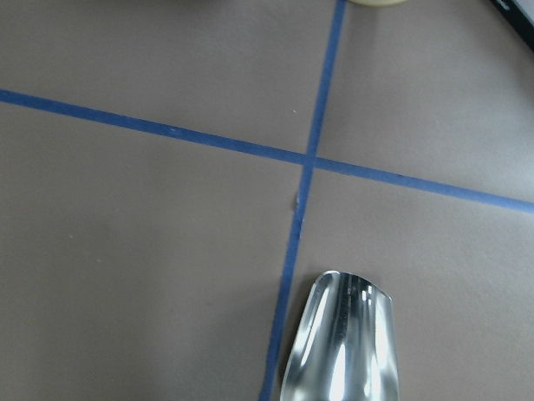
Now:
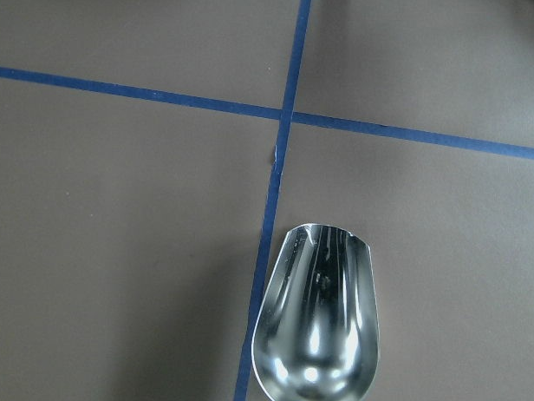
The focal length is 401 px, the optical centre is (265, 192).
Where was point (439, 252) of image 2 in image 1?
[445, 298]
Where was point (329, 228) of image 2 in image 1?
[350, 276]
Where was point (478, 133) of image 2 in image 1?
[483, 186]
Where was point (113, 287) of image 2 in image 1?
[124, 338]
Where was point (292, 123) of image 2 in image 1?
[315, 169]
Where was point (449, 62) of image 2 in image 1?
[461, 117]
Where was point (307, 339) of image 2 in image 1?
[332, 388]
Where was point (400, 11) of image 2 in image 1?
[420, 63]
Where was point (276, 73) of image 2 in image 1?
[301, 116]
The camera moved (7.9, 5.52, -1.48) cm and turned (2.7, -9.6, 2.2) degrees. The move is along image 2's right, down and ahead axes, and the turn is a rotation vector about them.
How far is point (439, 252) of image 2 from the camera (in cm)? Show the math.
Same point in image 1: (445, 298)
Lens distortion: small
Corrected for the turn = (445, 298) rotated by (-2.7, 9.6, -2.2) degrees = (542, 321)
Shift in x = 542 − 439 = 103 px
Pixels from centre = 542 − 265 = 277 px
Depth = (focal length × move right − pixels from centre × move ahead) ÷ shift = (401 × 7.9 − 277 × (-1.48)) ÷ 103 = (3167.9 − (-409.96)) ÷ 103 = 3577.86 ÷ 103 = 34.7 cm
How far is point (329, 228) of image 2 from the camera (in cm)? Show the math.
Same point in image 1: (350, 276)
Lens distortion: small
Corrected for the turn = (350, 276) rotated by (-2.7, 9.6, -2.2) degrees = (429, 296)
Shift in x = 429 − 329 = 100 px
Pixels from centre = 429 − 265 = 164 px
Depth = (focal length × move right − pixels from centre × move ahead) ÷ shift = (401 × 7.9 − 164 × (-1.48)) ÷ 100 = (3167.9 − (-242.72)) ÷ 100 = 3410.62 ÷ 100 = 34.1 cm
